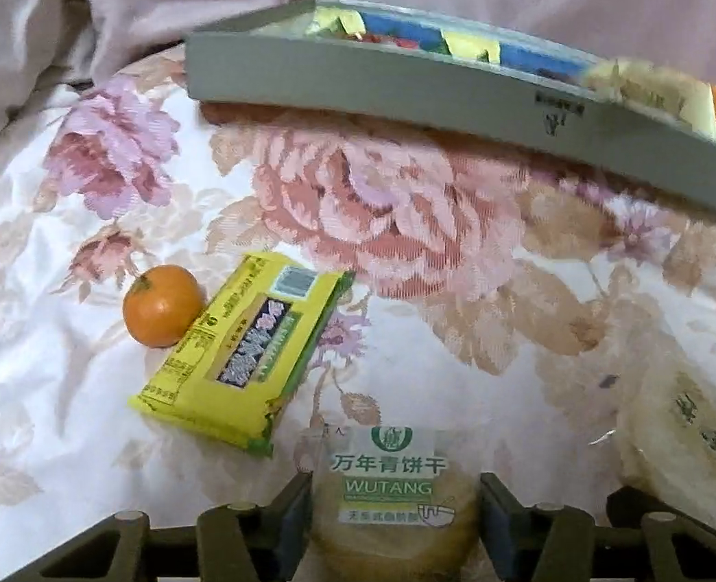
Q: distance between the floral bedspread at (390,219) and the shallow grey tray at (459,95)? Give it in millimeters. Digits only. 77
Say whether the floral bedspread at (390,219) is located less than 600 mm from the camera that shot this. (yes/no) yes
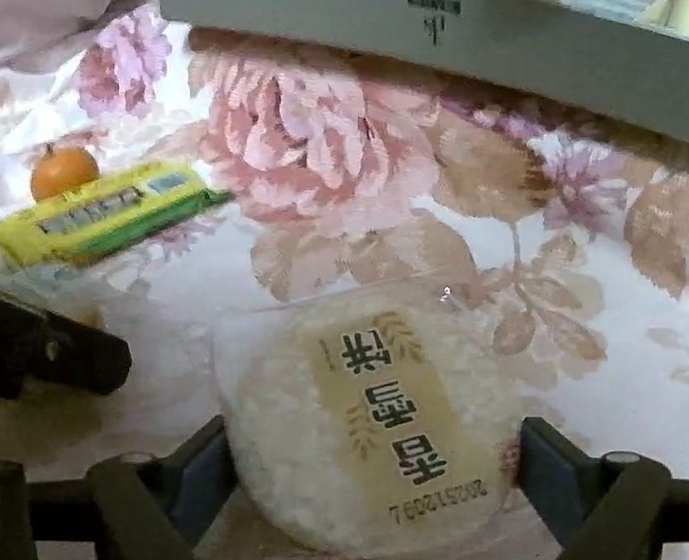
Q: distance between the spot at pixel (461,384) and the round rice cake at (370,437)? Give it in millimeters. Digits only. 24
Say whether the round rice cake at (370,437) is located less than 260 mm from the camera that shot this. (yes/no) yes
